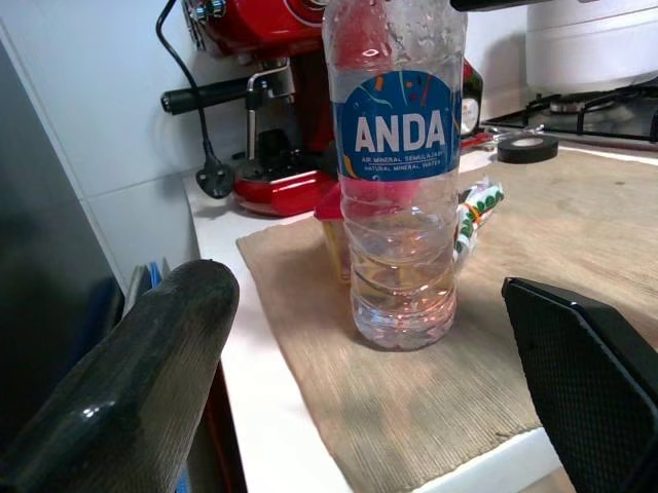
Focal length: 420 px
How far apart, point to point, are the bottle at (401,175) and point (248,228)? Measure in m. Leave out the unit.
0.319
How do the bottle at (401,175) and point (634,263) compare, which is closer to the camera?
bottle at (401,175)
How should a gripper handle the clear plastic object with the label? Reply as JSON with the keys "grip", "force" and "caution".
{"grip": "close around the sides of the body", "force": "gentle", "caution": "keep it upright and avoid crushing the thin plastic"}
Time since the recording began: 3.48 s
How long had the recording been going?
3.48 s
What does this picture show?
A robot gripper's dark fingers are on either side of a kitchen counter scene with a labelled plastic water bottle, a red coffee machine and a stove behind it.
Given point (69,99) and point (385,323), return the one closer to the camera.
point (385,323)
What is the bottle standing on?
The bottle is standing on a brown woven-looking mat on the counter.
